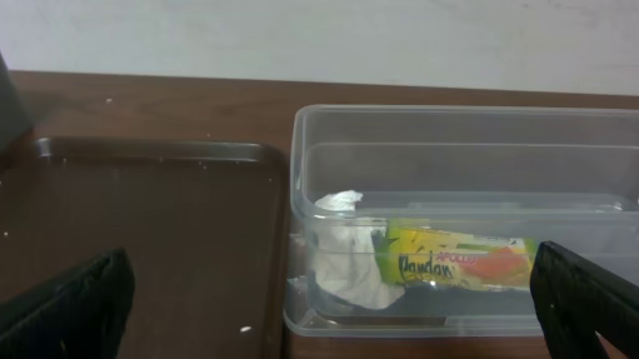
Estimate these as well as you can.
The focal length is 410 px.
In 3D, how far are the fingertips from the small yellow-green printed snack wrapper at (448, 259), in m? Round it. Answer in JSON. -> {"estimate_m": 0.23}
